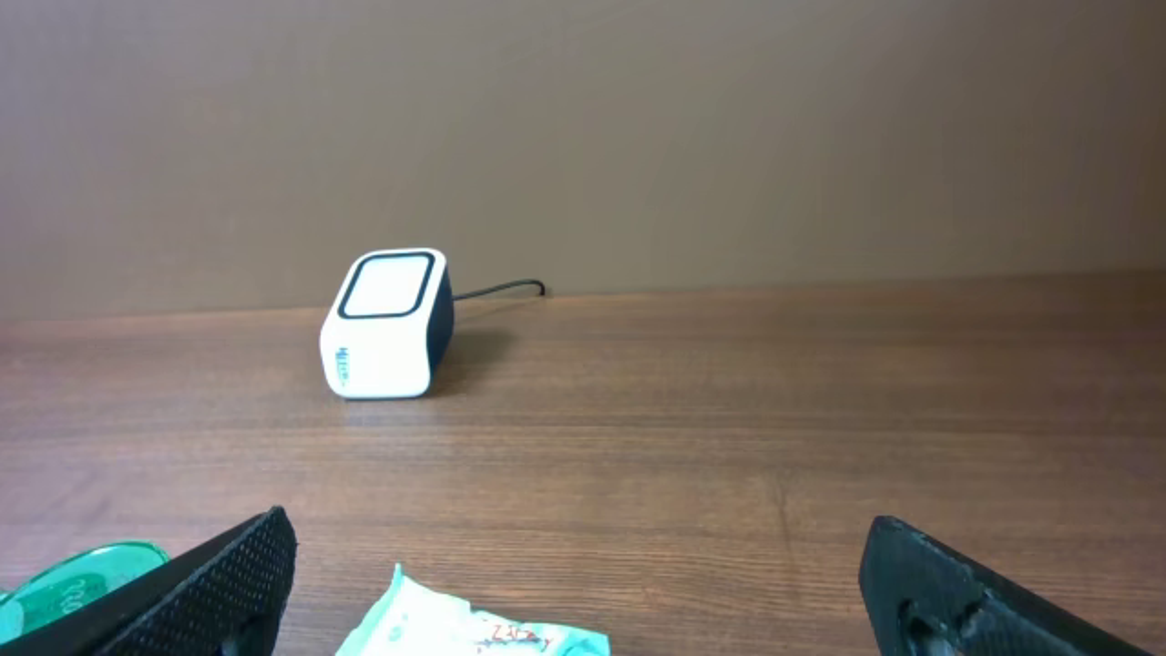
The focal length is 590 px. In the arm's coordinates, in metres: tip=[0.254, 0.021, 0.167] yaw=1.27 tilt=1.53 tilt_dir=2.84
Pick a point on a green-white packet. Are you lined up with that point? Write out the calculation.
Green-white packet: at (423, 622)
Spot straight below the gripper: below the image
Error right in the image ~ -0.081 m
Error up in the image ~ 0.102 m
Image right, in the arm's axes = (cos(yaw), sin(yaw)) = (cos(1.27), sin(1.27)) = (0.296, 0.955)
Image up, in the arm's axes = (-sin(yaw), cos(yaw)) = (-0.955, 0.296)
Move = error right * image right + error up * image up = -0.081 * (0.296, 0.955) + 0.102 * (-0.955, 0.296) = (-0.121, -0.047) m
Goal = tip + move = (0.254, 0.021) + (-0.121, -0.047) = (0.133, -0.026) m
Length of the move = sqrt((-0.121)**2 + (-0.047)**2) = 0.130 m
Lined up (within 0.02 m)? 0.130 >= 0.02, so no
